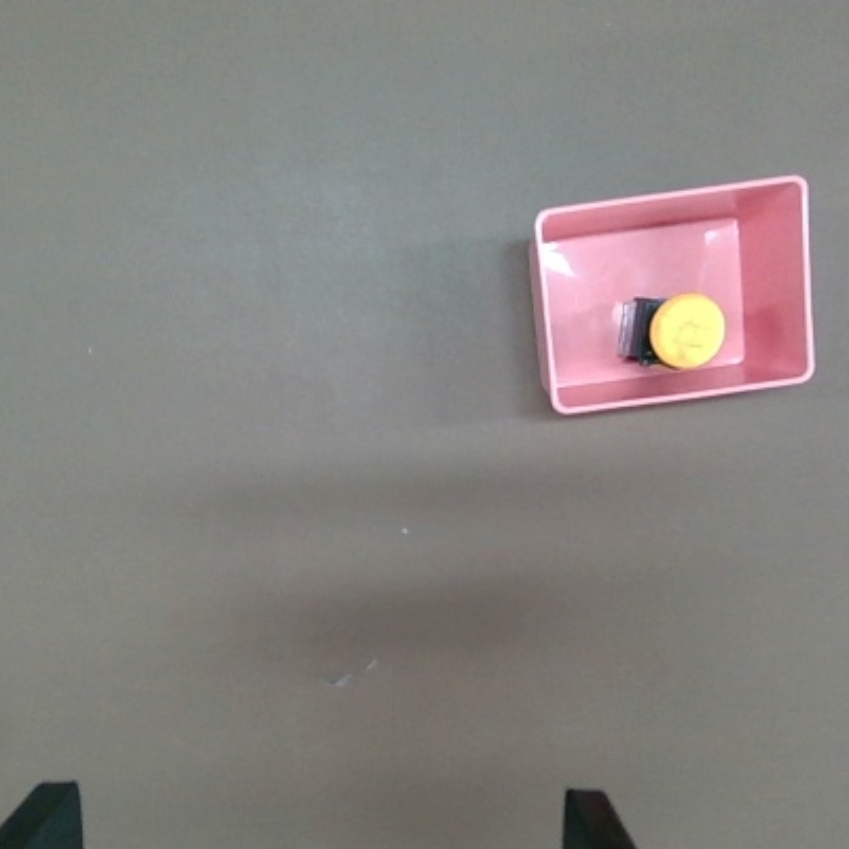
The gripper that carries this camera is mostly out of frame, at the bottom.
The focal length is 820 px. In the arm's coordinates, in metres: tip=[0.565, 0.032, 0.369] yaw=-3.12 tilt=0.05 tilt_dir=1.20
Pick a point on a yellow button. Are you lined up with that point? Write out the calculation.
Yellow button: pixel (687, 333)
Going straight down, the gripper lands at: (373, 510)
Error right in the picture ≈ 0.169 m
Error up in the picture ≈ 0.106 m
Picture right, in the arm's axes = (cos(yaw), sin(yaw)) = (cos(-3.12), sin(-3.12)) = (-1.000, -0.022)
Picture up, in the arm's axes = (-sin(yaw), cos(yaw)) = (0.022, -1.000)
Move = error right × picture right + error up × picture up = 0.169 × (-1.000, -0.022) + 0.106 × (0.022, -1.000) = (-0.167, -0.110) m
Goal = tip + move = (0.565, 0.032) + (-0.167, -0.110) = (0.398, -0.078) m
Length of the move = √((-0.167)² + (-0.110)²) = 0.200 m
Lined up (within 0.02 m)? 0.200 ≥ 0.02, so no
